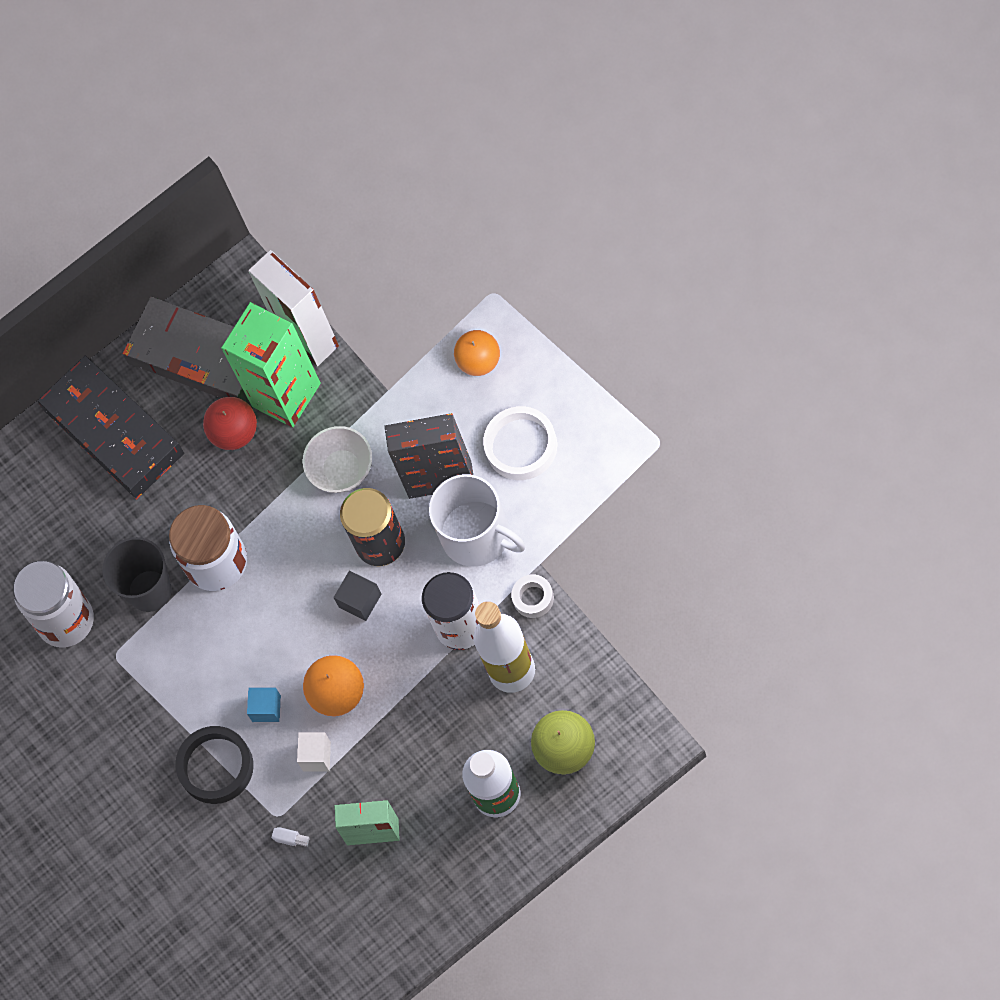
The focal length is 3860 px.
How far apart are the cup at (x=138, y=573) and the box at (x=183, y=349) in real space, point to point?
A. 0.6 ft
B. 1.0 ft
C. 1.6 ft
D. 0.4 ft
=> B
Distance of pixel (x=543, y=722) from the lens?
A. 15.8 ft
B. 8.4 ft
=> A
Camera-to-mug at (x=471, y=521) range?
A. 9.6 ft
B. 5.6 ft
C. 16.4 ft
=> C
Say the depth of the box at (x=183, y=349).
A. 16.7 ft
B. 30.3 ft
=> A
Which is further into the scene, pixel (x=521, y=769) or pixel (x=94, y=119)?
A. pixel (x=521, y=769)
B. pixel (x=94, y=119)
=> B
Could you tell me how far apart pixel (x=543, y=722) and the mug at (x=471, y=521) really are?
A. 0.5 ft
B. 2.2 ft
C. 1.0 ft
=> C
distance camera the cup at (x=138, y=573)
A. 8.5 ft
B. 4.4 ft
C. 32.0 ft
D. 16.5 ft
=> D
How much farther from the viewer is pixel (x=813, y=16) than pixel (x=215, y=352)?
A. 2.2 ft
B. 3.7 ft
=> B
